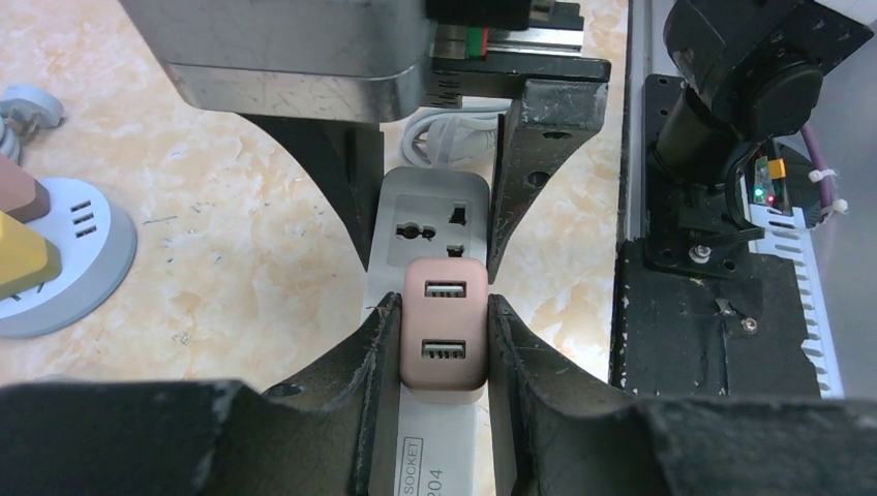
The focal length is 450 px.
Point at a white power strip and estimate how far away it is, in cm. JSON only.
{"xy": [86, 226], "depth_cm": 29.3}
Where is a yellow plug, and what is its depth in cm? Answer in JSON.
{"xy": [28, 253], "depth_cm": 25.5}
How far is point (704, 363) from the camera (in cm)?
27.3
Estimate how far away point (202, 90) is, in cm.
6.7
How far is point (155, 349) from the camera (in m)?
0.28
